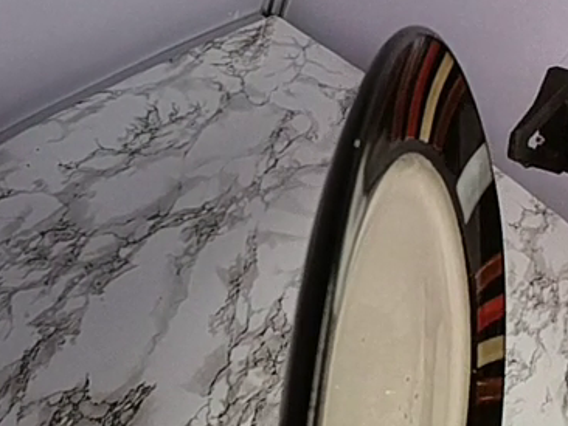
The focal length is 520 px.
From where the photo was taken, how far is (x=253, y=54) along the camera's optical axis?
0.746 m

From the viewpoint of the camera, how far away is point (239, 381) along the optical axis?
1.438 feet

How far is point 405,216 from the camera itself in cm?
15.6

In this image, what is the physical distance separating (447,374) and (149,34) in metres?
0.614

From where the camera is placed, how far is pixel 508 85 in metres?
0.696

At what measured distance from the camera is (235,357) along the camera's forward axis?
1.487 feet

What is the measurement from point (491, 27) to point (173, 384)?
0.610 m

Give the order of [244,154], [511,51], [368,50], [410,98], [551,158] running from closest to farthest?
[410,98], [551,158], [244,154], [511,51], [368,50]

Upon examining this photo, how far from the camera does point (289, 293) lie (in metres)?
0.509

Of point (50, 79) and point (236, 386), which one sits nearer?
point (236, 386)

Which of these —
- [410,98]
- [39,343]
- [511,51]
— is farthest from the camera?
[511,51]

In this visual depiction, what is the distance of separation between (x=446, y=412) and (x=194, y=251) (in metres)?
0.354

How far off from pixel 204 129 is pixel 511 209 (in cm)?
42.5

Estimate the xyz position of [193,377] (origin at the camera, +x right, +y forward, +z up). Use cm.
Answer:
(-7.8, 43.1, -14.1)

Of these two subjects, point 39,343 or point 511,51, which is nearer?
point 39,343

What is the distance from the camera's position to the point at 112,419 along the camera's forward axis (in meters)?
0.390

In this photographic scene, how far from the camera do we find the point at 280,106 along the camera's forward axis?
0.684 metres

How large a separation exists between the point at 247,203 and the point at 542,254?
39.5 cm

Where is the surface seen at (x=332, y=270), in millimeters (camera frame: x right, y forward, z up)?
(7, 74, -8)

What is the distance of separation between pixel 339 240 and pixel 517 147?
21.8 cm

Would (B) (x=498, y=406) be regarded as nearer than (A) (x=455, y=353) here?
No

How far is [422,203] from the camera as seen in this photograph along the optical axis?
0.167 meters

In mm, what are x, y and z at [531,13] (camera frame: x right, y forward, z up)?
(333, 617, 268)
